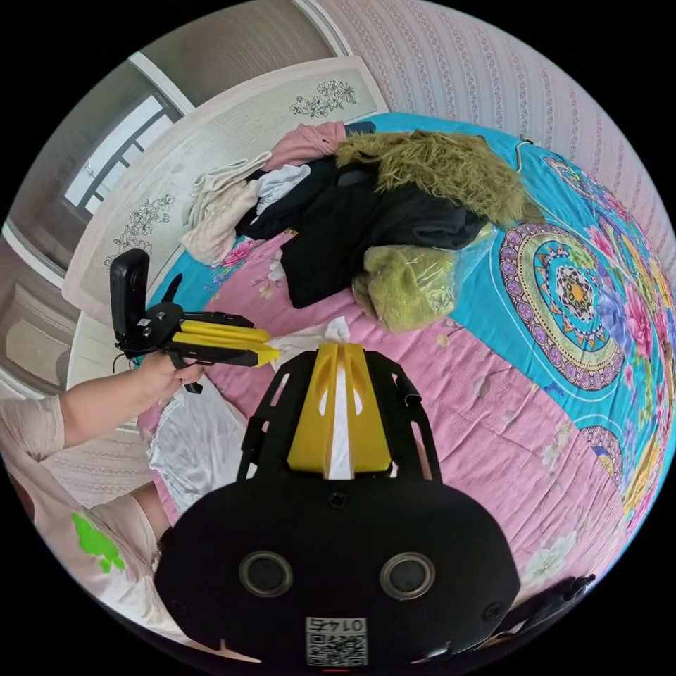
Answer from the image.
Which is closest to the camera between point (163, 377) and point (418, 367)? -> point (163, 377)
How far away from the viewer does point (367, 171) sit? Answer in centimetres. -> 31.7
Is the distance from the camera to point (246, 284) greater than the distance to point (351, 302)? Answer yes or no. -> yes
